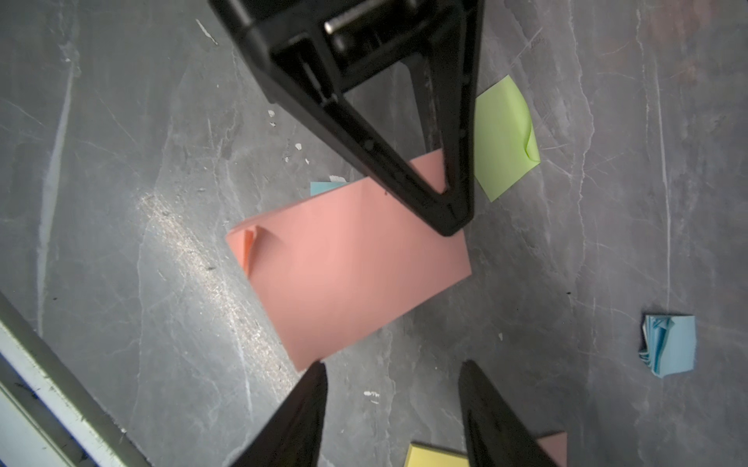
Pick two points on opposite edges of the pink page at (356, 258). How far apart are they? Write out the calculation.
Physical size ≈ 5.2 cm
Opposite edges: (321, 193), (390, 321)
Apparent size = sqrt((390 - 321)^2 + (321 - 193)^2) = 145 px
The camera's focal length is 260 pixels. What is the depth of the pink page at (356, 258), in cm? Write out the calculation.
Depth = focal length * physical size / apparent size = 260 * 5.2 / 145 = 9.3 cm
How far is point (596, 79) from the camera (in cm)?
24.8
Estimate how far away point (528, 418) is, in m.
0.222
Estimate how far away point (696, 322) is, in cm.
27.0
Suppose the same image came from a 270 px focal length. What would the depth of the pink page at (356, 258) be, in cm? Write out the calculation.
Depth = focal length * physical size / apparent size = 270 * 5.2 / 145 = 9.7 cm
